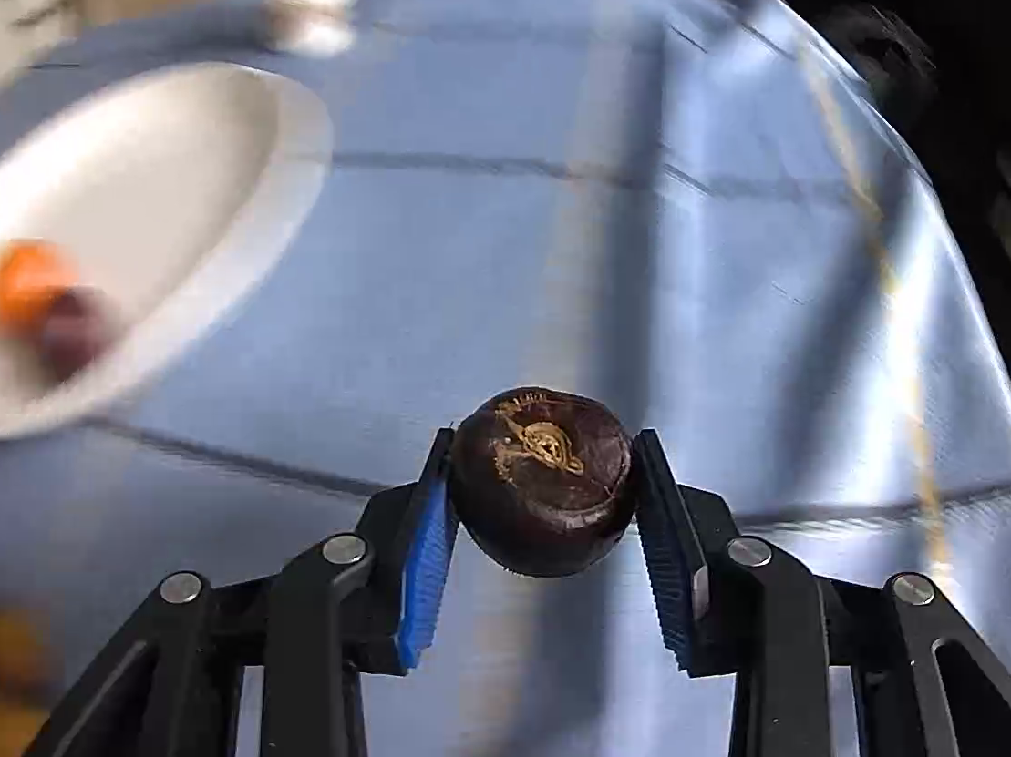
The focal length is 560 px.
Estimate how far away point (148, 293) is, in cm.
20.1
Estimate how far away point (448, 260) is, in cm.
22.2
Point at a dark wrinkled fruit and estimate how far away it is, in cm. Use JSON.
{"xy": [543, 490], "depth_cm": 10.0}
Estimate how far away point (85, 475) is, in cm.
14.8
